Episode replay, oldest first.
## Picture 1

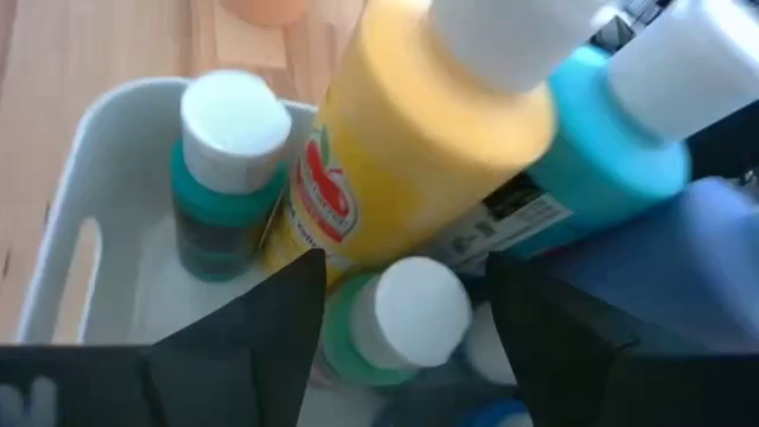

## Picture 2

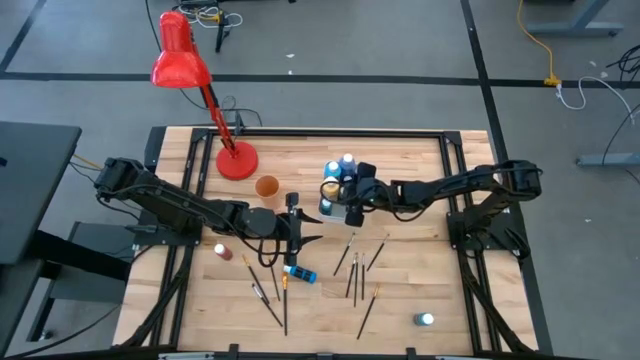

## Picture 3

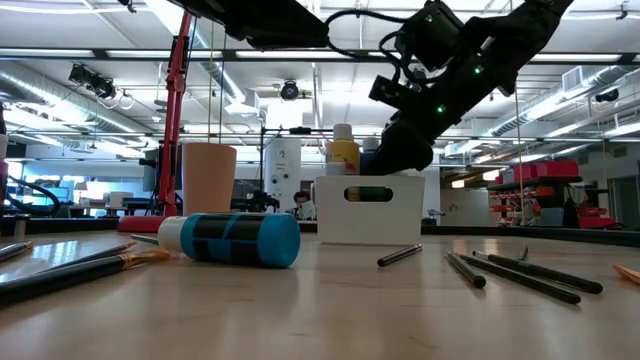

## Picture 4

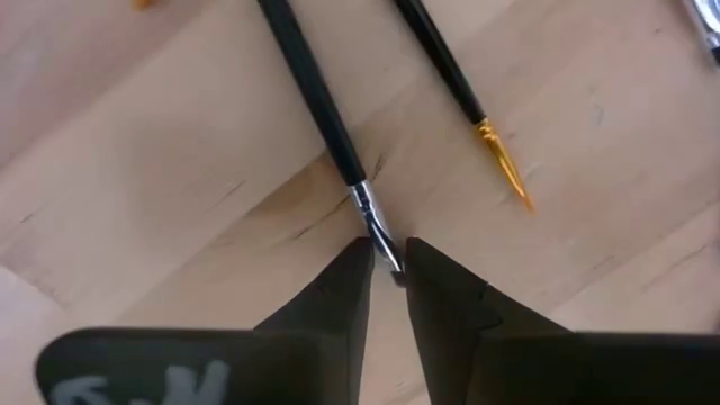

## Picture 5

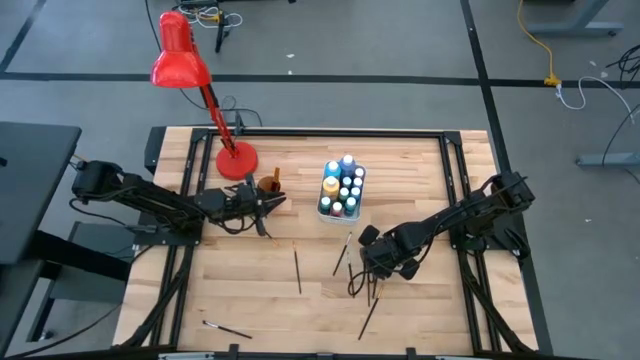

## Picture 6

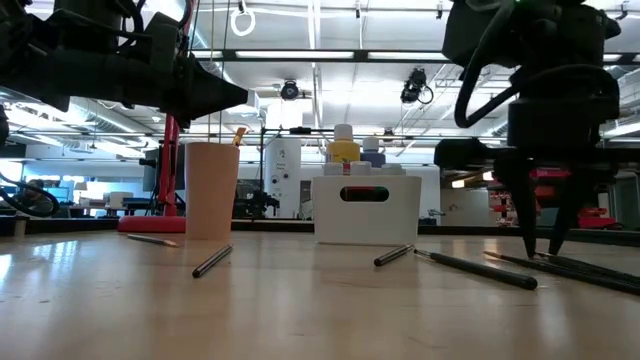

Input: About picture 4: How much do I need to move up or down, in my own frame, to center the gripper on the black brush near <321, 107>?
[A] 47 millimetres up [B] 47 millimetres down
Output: A
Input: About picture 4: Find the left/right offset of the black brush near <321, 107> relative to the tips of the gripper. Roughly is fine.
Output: 19 millimetres left
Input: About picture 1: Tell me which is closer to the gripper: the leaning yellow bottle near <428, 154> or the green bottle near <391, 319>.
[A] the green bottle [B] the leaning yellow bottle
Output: A
